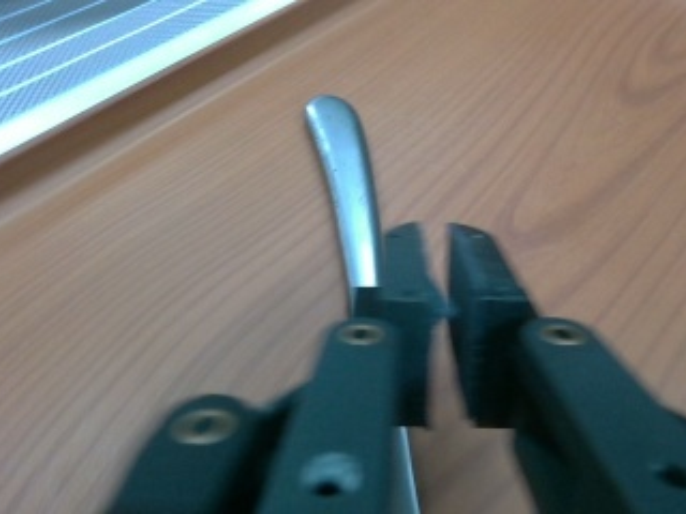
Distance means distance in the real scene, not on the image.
Between pixel (110,300) and pixel (506,210), the distance is 124 millimeters.
The estimated distance from pixel (464,437) to pixel (221,328) is 71 millimeters.
The distance from the camera to pixel (506,210) is 154 millimeters.
The depth of pixel (659,69) minus the depth of pixel (110,300) comes out to 64 millimeters.
Between pixel (151,253) and pixel (464,437), the more distant from the lens is pixel (151,253).
